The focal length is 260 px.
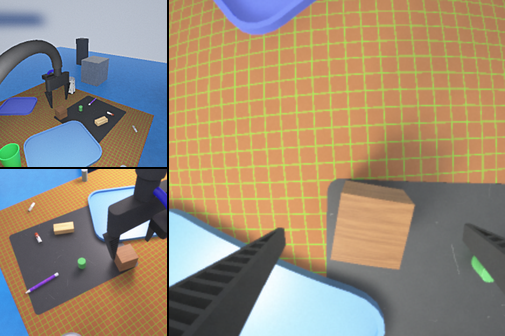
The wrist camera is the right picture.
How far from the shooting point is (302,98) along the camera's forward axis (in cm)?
22.5

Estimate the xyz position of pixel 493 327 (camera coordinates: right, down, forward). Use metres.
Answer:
(0.185, 0.197, 0.236)

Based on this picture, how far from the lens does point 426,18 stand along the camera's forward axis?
0.672 ft

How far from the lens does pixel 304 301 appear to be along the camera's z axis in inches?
9.68

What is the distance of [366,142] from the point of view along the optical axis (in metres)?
0.224

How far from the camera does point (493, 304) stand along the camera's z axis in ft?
0.761

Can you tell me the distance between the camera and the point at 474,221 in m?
0.223

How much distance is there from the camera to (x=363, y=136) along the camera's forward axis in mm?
224

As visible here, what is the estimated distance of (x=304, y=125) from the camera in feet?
0.746

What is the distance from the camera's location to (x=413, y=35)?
208mm
